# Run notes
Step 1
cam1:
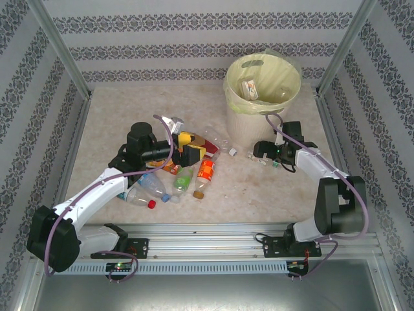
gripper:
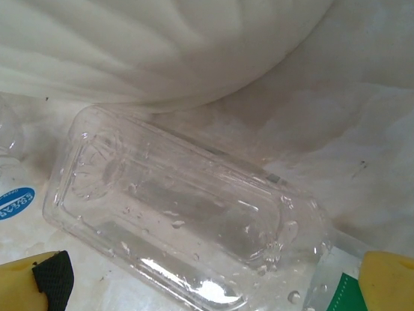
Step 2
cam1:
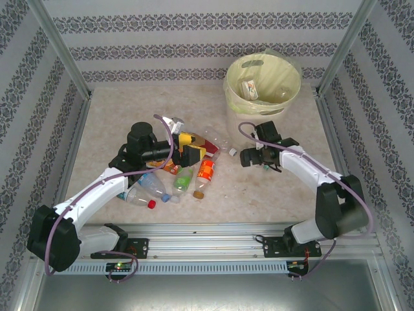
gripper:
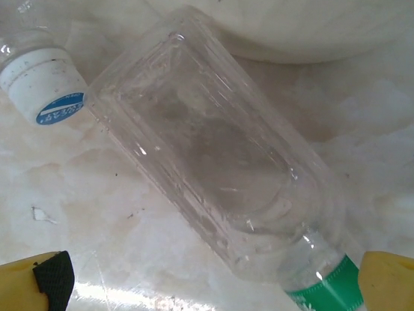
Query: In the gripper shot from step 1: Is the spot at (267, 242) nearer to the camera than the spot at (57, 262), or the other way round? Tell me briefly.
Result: The spot at (57, 262) is nearer.
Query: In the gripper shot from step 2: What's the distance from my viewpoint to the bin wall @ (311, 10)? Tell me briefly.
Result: It's about 9.0 centimetres away.
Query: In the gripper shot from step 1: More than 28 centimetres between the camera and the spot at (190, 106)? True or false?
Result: false
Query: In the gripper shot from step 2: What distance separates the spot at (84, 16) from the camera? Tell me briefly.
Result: Estimated at 16.4 centimetres.
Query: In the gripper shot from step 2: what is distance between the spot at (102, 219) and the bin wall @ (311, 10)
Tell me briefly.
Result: It comes to 14.4 centimetres.
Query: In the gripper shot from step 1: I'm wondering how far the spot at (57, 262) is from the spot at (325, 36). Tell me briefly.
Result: The distance is about 14.8 centimetres.
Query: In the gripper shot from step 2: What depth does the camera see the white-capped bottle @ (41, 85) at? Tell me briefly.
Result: I'd say 11.9 centimetres.
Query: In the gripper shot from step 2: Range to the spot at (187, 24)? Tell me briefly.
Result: Looks like 16.2 centimetres.
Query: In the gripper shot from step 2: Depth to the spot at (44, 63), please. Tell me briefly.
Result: It's 12.1 centimetres away.
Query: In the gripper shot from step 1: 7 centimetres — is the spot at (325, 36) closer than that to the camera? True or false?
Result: false
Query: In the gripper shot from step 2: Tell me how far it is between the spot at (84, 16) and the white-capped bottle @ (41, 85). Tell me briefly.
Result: Around 6.7 centimetres.
